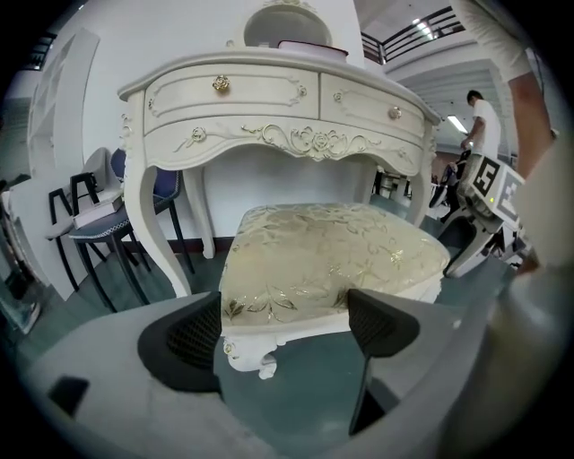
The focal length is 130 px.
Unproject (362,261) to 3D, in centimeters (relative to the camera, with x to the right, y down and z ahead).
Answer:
(7.4, 3.2, 11.8)

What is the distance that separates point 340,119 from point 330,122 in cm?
2.7

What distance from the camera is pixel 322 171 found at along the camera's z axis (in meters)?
0.706

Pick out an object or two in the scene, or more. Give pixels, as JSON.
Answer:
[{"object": "dressing table", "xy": [270, 99]}]

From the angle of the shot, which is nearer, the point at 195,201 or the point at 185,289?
the point at 185,289

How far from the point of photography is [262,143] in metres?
0.251

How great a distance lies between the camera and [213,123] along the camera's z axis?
0.671 ft

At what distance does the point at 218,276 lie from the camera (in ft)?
2.159

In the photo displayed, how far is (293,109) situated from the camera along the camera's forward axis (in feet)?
0.755

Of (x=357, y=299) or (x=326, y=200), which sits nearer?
(x=357, y=299)

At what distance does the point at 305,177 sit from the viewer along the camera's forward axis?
71.1 cm

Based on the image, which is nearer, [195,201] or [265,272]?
[265,272]

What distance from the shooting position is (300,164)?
673 millimetres

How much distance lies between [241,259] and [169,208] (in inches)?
23.44

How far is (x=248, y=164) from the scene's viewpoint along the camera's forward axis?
2.086 feet

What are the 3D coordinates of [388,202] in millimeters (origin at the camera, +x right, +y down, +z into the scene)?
(2388, -597, 2675)

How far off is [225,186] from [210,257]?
0.433m

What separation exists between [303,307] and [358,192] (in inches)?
32.56
